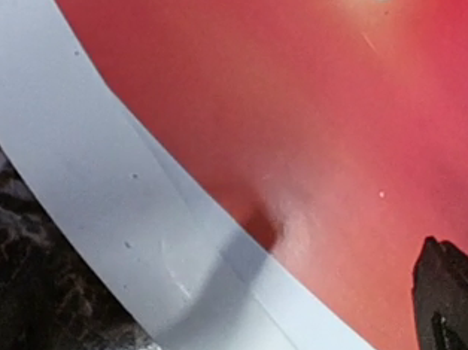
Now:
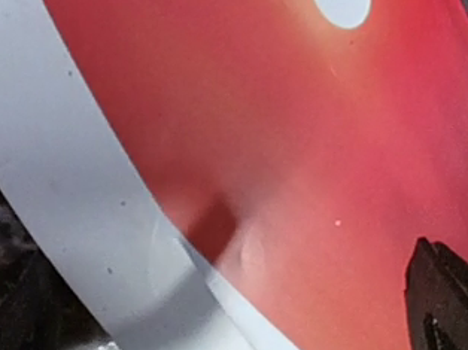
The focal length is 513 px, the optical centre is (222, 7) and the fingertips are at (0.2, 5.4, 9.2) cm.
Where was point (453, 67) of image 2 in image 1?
out of view
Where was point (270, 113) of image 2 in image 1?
[306, 88]
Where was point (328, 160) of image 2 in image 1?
[369, 131]
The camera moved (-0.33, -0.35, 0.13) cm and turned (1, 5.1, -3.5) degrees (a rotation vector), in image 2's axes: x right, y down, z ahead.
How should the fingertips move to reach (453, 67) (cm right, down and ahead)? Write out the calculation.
Match in image 1: out of view, so can't triangulate
Estimated depth ~ 17.2 cm
Right of the camera ~ 8.4 cm
Down from the camera ~ 2.2 cm
Offset = (right, down, depth) - fingertips = (8.4, 2.2, 17.2) - (0.2, 5.4, 9.2) = (8.2, -3.2, 8.0) cm
Would closing now pinch that exact spot? no
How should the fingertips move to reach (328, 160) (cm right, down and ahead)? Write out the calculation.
Match in image 1: (369, 131)
Lens distortion: too large to triangulate
Estimated depth ~ 13.5 cm
Right of the camera ~ 2.9 cm
Down from the camera ~ 4.2 cm
Offset = (right, down, depth) - fingertips = (2.9, 4.2, 13.5) - (0.2, 5.4, 9.2) = (2.7, -1.2, 4.3) cm
Would closing now pinch that exact spot? no
